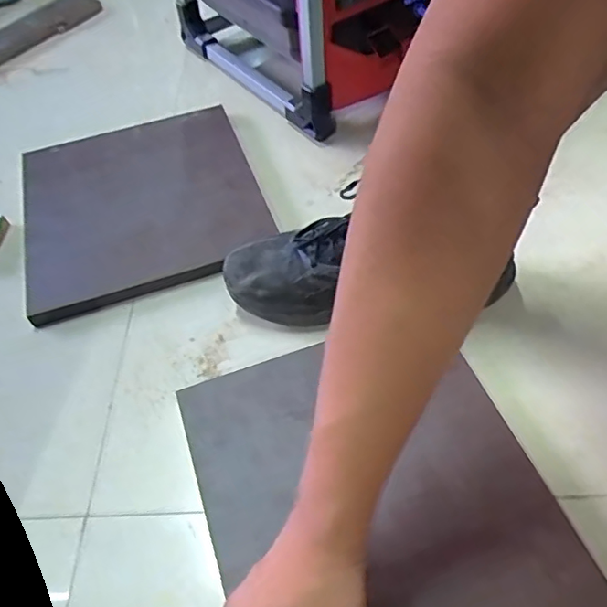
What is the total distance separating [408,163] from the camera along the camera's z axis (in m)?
0.25

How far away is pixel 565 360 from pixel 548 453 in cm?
10.1

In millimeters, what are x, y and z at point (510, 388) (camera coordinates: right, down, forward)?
(190, 77, 510)

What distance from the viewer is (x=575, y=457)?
18.48 inches

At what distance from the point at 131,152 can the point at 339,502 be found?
572 millimetres

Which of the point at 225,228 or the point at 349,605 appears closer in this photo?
the point at 349,605

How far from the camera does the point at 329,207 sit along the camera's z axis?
68.8cm

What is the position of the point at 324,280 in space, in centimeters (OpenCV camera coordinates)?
(2.1, -2.2, 53.2)

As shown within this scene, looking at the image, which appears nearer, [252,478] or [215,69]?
[252,478]

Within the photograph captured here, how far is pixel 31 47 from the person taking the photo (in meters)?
0.94

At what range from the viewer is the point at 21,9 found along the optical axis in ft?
3.35

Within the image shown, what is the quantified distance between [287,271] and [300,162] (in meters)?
0.24

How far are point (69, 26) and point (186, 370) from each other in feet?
2.50

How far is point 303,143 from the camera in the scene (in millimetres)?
758

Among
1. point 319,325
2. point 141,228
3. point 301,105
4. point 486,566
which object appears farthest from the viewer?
point 301,105

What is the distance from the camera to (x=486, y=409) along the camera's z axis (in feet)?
1.53

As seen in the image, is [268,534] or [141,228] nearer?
[268,534]

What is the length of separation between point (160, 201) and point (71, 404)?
0.27 meters

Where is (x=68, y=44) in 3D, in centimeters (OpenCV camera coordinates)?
(-40.5, -44.6, 96.0)

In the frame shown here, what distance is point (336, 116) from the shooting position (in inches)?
29.15

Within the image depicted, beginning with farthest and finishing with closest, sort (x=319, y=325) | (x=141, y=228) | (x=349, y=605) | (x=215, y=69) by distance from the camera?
1. (x=215, y=69)
2. (x=141, y=228)
3. (x=319, y=325)
4. (x=349, y=605)

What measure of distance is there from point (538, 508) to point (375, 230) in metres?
0.29

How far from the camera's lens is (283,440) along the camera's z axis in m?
0.48
